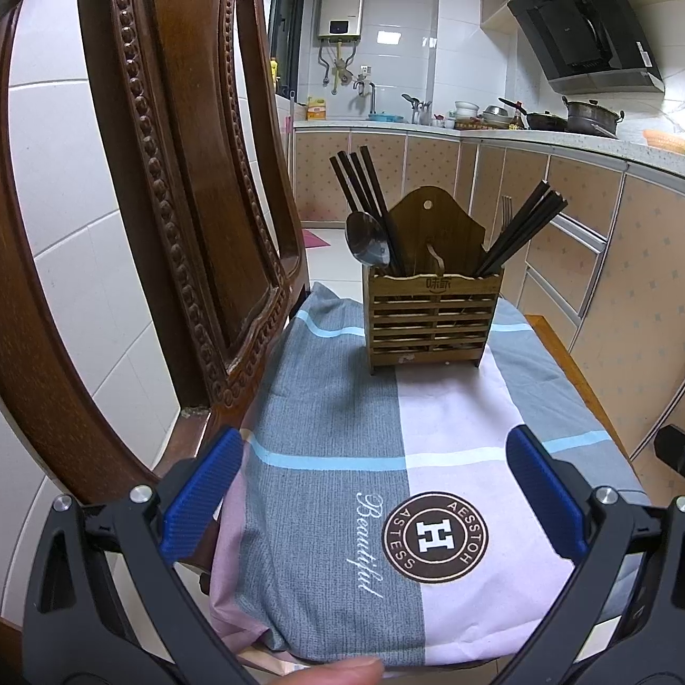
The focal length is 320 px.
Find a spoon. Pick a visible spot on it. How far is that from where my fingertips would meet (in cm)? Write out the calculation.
Where the fingertips would meet: pixel (373, 418), depth ≈ 13.1 cm
Spoon: pixel (368, 237), depth ≈ 26.7 cm
Forward = object depth − fingertip depth = 26.7 − 13.1 = 13.6 cm
Right of the fingertips ≈ -0.4 cm
Down from the fingertips ≈ -11.6 cm
Straight-line distance = √(forward² + right² + down²) = √(13.6² + (-0.4)² + (-11.6)²) = 17.9 cm
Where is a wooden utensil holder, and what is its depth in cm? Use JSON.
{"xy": [434, 322], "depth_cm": 34.4}
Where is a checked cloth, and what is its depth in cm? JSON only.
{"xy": [336, 422], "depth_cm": 31.5}
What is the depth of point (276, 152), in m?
0.346
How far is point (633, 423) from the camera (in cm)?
55.4
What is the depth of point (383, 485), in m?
0.258
